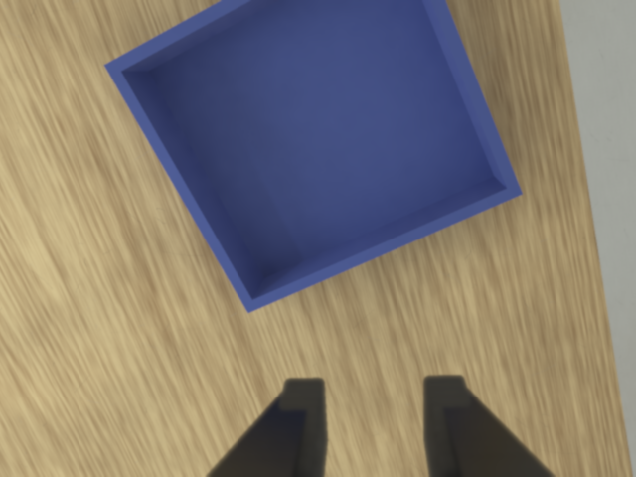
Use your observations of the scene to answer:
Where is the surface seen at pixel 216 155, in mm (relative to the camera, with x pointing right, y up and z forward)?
(-67, 55, 364)

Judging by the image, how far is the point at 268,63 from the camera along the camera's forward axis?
342 millimetres

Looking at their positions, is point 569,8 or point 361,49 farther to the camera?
point 569,8

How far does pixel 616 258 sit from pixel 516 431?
0.891 m

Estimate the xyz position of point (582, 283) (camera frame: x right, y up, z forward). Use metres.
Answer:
(0.185, -0.032, 0.364)

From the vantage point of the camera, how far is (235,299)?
0.398 m

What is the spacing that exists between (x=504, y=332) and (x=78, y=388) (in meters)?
0.329

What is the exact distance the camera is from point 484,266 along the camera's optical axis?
0.369 m

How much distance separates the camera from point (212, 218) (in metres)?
0.347

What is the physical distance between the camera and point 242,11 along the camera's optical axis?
1.028ft

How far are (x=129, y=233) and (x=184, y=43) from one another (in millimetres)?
141

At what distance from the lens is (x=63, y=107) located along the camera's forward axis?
14.53 inches

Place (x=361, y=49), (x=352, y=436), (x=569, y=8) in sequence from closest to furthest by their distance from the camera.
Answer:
(x=361, y=49), (x=352, y=436), (x=569, y=8)

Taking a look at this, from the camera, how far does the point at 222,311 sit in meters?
0.402

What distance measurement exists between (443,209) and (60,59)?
26.3 centimetres

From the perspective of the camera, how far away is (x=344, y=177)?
358mm

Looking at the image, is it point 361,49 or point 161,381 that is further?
point 161,381

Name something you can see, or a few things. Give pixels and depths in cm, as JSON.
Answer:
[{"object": "tray", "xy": [316, 132], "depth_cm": 35.1}]
